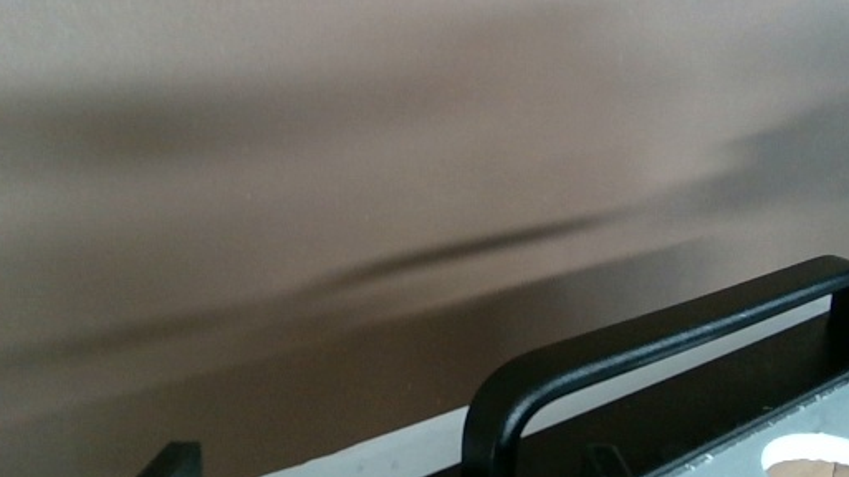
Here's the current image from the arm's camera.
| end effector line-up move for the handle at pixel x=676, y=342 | 7.2 centimeters to the right; 3.0 centimeters up |
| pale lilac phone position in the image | not found |
